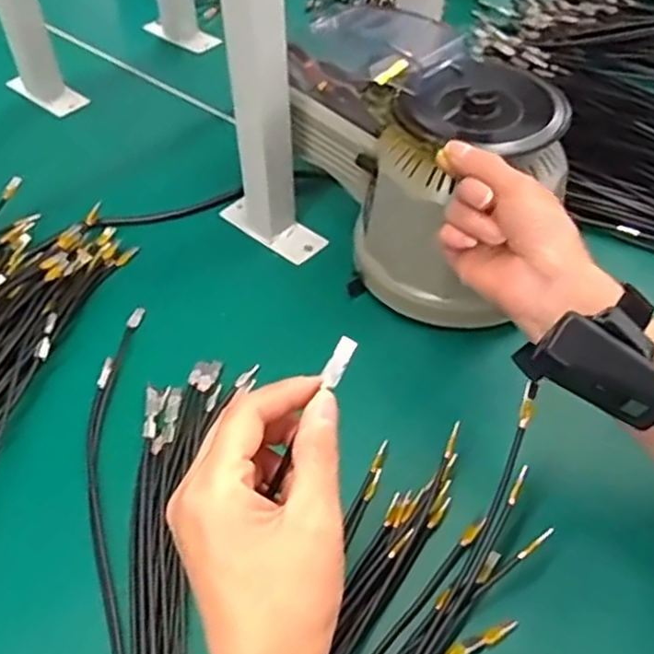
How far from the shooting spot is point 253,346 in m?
0.529

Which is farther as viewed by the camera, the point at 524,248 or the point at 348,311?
the point at 348,311

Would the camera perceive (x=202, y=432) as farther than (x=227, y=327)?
No

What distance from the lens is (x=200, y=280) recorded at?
581 mm

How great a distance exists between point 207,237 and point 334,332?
6.33 inches

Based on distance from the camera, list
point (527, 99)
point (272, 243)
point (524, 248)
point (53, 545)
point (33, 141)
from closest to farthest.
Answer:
point (524, 248), point (53, 545), point (527, 99), point (272, 243), point (33, 141)

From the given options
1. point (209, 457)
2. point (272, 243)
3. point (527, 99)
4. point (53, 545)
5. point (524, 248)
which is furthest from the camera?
point (272, 243)

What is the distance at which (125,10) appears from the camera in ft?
3.022

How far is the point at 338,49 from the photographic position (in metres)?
0.580

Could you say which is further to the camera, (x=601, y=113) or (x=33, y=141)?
(x=33, y=141)

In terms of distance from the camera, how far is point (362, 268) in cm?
55.3

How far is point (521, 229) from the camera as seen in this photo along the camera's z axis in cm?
39.2

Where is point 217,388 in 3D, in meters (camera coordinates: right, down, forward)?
(-0.077, 0.043, 0.490)

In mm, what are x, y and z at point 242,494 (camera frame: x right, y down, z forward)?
(-31, 61, 253)

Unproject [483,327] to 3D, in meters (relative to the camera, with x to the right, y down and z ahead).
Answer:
(0.116, 0.001, 0.514)

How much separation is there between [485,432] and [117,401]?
0.872 feet

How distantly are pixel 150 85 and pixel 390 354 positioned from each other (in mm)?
455

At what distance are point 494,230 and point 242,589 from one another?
0.259 m

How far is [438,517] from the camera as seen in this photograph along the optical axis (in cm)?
41.8

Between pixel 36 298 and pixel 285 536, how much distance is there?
363 mm

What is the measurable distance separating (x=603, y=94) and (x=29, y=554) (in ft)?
2.033

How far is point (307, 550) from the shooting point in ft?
0.824

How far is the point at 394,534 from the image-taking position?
408 millimetres
